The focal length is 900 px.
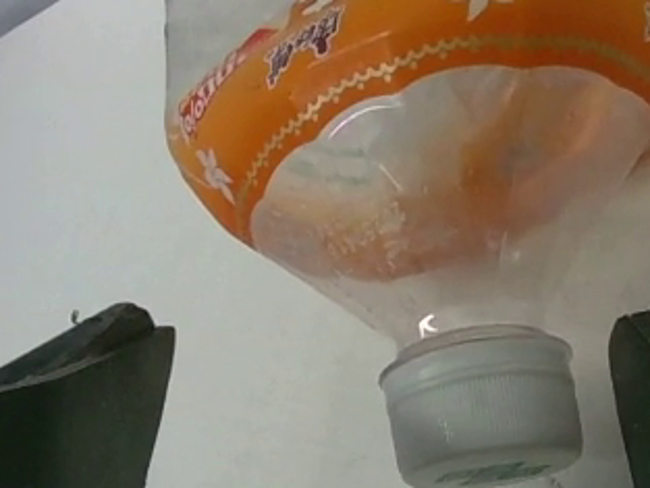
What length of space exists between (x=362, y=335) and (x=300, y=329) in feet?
0.095

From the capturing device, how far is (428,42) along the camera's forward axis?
0.411ft

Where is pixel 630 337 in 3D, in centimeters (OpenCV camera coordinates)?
(4.9, 1.5, 14.0)

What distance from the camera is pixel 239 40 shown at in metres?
0.160

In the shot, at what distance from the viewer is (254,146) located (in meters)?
0.148

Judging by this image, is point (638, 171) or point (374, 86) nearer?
point (374, 86)

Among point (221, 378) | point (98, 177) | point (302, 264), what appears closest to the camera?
point (302, 264)

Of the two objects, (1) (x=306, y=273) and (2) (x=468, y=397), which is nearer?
(2) (x=468, y=397)

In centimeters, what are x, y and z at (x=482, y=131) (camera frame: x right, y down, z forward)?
(2.3, -1.6, 12.8)

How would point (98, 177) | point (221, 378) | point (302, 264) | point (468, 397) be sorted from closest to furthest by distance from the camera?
point (468, 397), point (302, 264), point (221, 378), point (98, 177)

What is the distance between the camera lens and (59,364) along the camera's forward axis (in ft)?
0.382

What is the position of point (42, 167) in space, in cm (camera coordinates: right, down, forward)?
(-14.8, -4.1, 49.1)

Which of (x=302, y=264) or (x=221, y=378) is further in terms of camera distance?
(x=221, y=378)

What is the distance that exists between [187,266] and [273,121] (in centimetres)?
17.6

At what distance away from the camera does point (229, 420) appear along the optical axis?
26.4 centimetres

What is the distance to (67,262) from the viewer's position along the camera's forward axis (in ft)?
1.373

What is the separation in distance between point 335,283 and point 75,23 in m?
0.417

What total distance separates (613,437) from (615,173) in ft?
0.157

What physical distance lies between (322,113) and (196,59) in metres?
0.043

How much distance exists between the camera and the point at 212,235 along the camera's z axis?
30.5cm

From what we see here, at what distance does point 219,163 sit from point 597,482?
3.37 inches

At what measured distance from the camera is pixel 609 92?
12.7cm

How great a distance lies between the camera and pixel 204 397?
280mm
